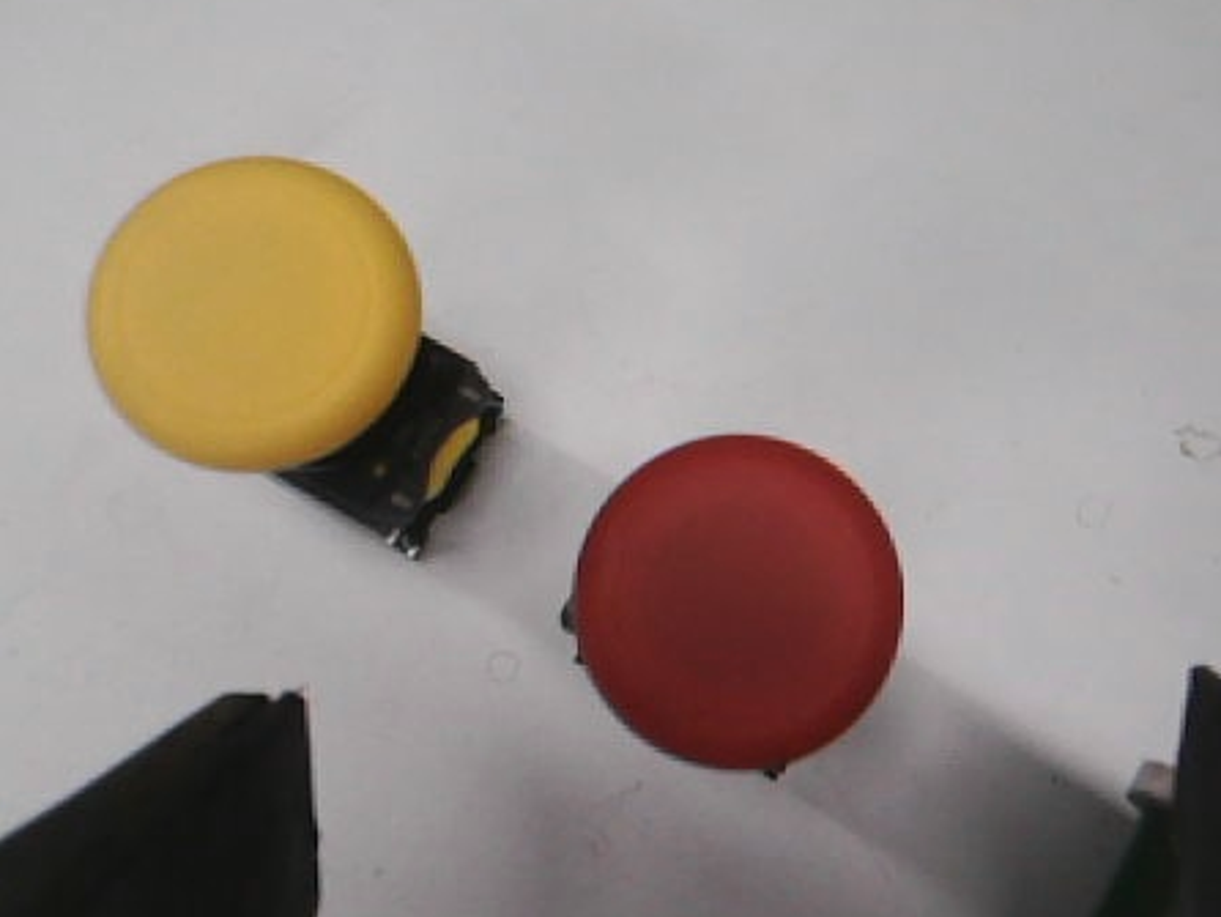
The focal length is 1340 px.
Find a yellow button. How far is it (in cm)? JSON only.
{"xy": [258, 283], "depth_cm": 15.9}
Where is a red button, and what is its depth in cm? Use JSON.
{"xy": [737, 567], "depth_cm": 15.6}
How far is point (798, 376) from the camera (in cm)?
23.8
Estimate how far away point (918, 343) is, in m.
0.240
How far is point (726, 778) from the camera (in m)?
0.222
